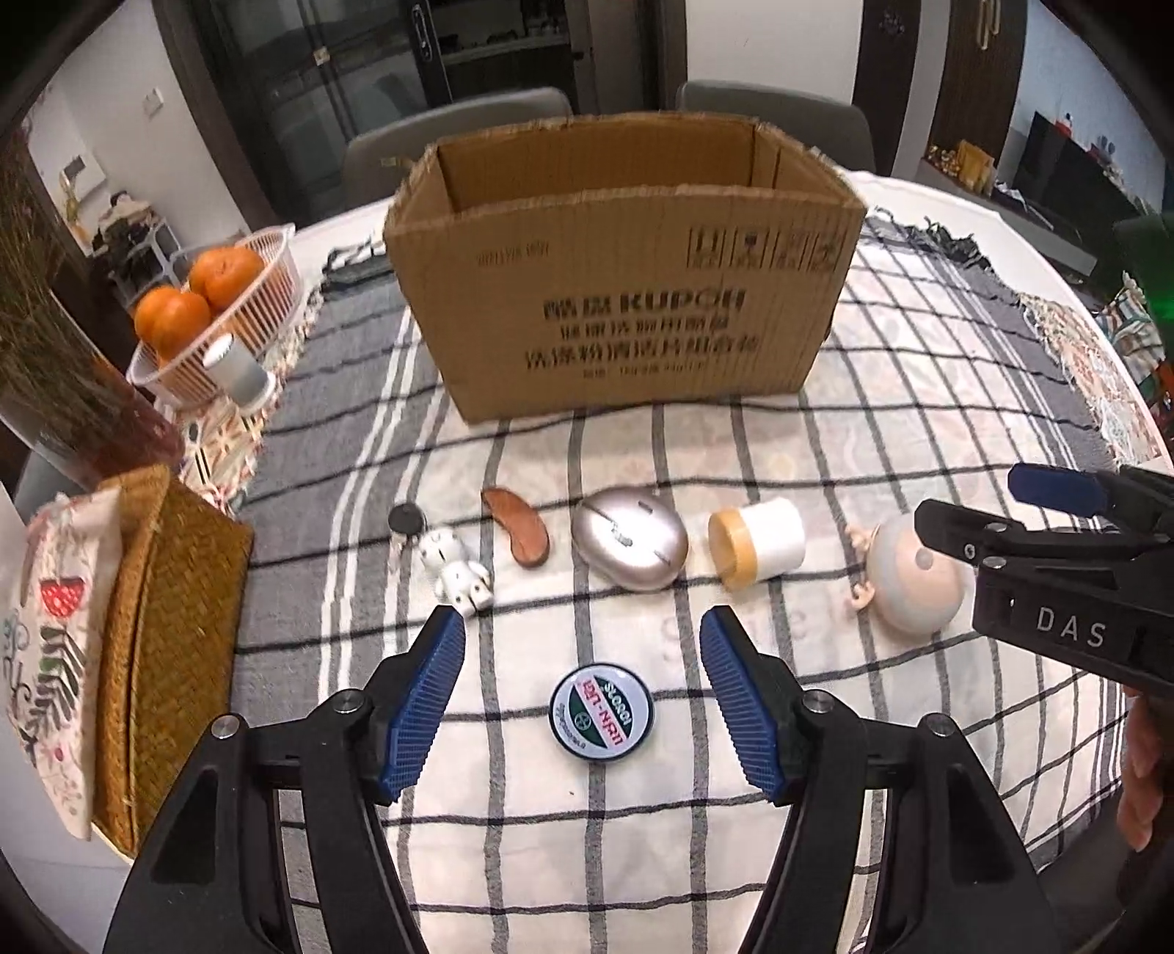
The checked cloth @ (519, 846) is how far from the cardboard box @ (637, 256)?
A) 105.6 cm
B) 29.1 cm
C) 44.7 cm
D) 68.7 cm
B)
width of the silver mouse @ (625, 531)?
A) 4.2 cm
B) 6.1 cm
B)
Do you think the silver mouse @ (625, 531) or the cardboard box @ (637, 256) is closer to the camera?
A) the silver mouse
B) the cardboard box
B)
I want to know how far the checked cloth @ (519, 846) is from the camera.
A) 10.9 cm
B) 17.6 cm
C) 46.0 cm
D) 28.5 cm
B)
